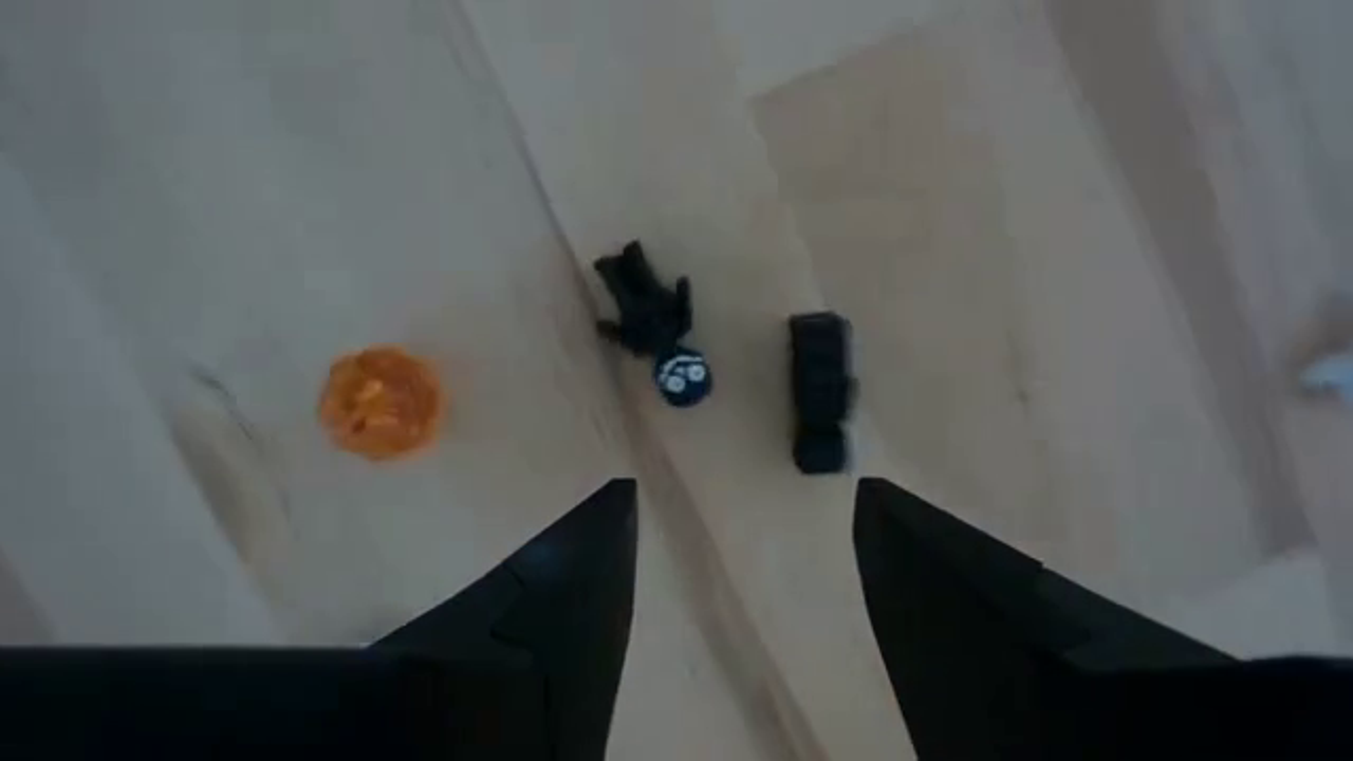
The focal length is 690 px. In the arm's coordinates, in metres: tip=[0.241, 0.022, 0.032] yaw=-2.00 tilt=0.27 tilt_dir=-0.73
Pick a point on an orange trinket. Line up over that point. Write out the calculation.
Orange trinket: pixel (381, 398)
Where the gripper would land: (716, 447)
Error right in the image: about -0.070 m
Error up in the image: about 0.012 m
Image right, in the arm's axes = (cos(yaw), sin(yaw)) = (cos(-2.00), sin(-2.00)) = (-0.416, -0.909)
Image up, in the arm's axes = (-sin(yaw), cos(yaw)) = (0.909, -0.416)
Move = error right * image right + error up * image up = -0.070 * (-0.416, -0.909) + 0.012 * (0.909, -0.416) = (0.040, 0.059) m
Goal = tip + move = (0.241, 0.022) + (0.040, 0.059) = (0.281, 0.081) m
Length of the move = sqrt(0.040^2 + 0.059^2) = 0.071 m
Lined up before moving (within 0.02 m)? 0.071 >= 0.02, so no
